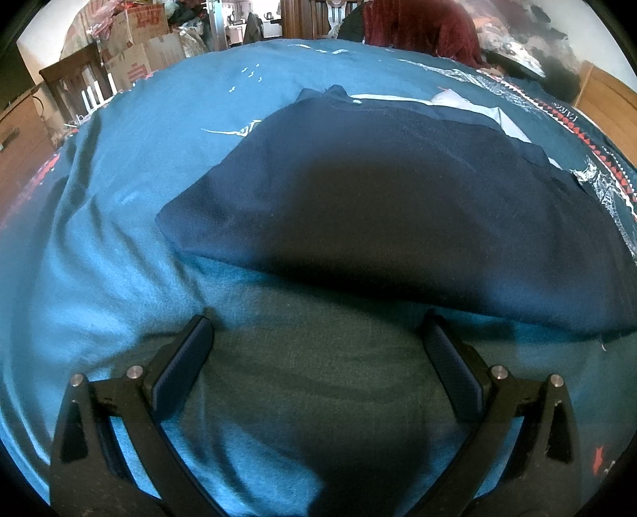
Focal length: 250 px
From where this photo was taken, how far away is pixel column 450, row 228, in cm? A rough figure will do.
10 centimeters.
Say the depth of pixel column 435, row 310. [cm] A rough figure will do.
10 centimeters.
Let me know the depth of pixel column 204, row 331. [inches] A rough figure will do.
4 inches.
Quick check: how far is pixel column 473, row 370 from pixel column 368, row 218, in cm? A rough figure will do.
8 centimeters.
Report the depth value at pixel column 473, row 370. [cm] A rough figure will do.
6 centimeters.
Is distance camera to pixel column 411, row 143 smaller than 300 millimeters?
Yes.
